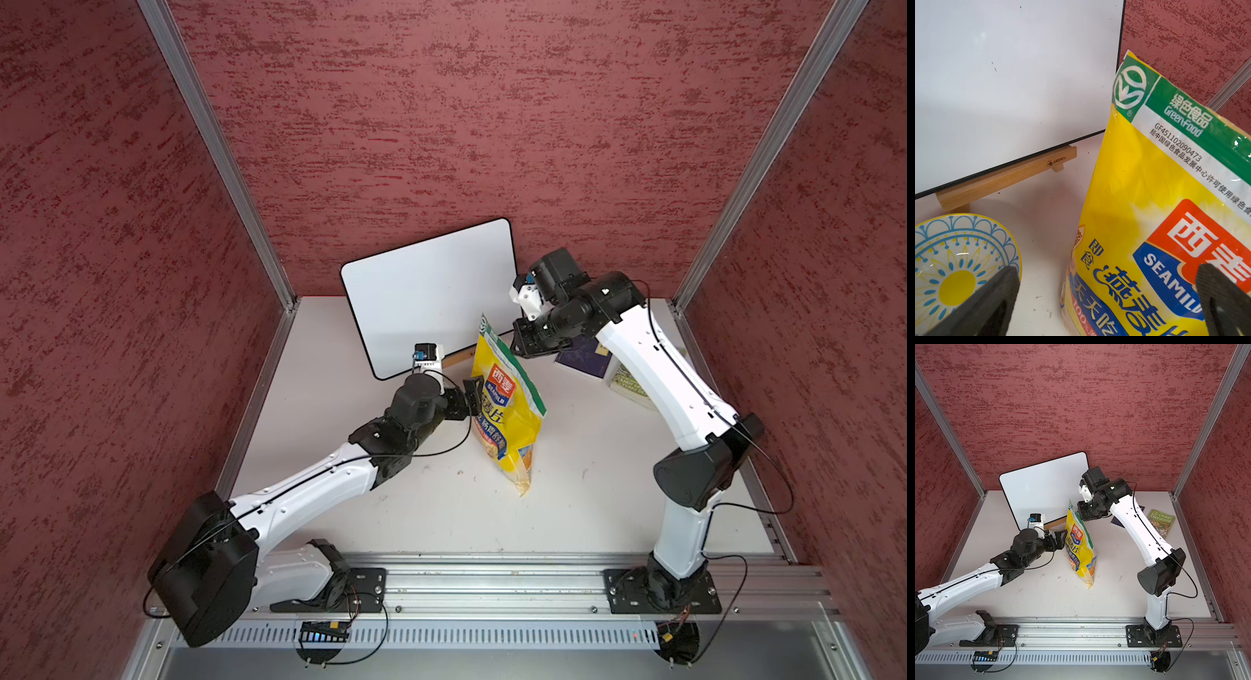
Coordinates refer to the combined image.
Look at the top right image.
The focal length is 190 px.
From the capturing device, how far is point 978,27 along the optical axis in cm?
19.7

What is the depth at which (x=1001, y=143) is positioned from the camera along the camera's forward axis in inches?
10.24

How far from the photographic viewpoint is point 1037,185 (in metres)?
0.336

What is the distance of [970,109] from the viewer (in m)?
0.222

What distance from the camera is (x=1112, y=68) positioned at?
1.122ft

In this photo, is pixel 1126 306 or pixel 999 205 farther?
pixel 999 205

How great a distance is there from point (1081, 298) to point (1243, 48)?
75.1 centimetres

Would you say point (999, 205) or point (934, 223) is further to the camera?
point (999, 205)

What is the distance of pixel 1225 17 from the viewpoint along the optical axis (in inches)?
17.19

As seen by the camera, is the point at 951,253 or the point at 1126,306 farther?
the point at 951,253

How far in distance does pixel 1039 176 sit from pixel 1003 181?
8.8cm

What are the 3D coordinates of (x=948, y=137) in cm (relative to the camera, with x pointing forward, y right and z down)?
(21.9, -13.9, -3.0)

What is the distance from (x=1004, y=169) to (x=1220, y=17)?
1.988 feet

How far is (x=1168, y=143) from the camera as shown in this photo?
0.429ft

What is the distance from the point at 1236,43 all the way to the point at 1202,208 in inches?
25.29

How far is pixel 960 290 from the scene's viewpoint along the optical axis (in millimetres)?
226

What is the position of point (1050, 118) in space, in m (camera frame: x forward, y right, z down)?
(0.295, -0.047, -0.070)

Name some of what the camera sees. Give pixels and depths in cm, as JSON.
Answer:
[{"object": "wooden stand", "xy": [1006, 180], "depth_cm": 26.6}]
